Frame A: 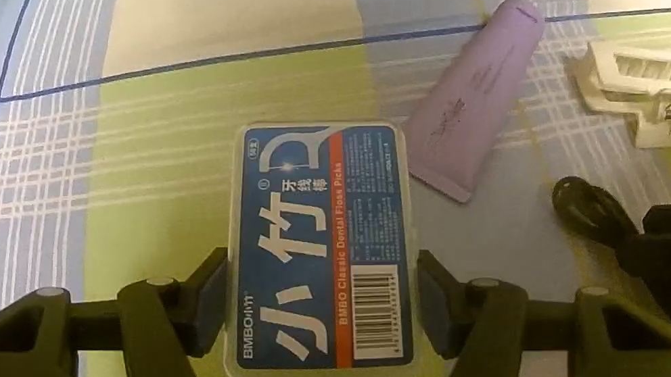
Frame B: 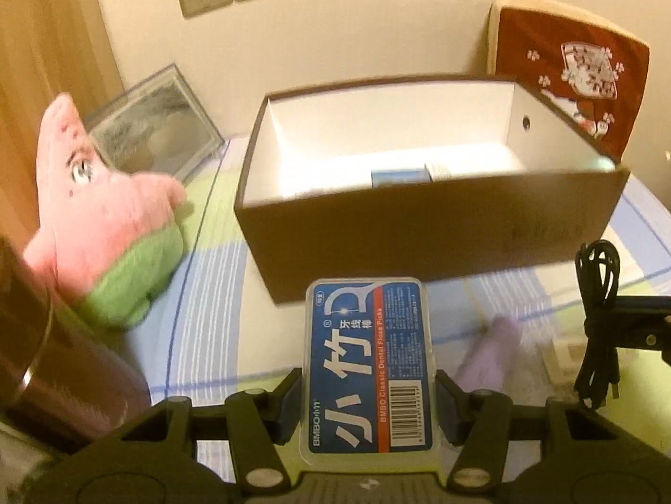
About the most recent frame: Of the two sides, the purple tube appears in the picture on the right.
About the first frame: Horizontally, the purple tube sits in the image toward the right.
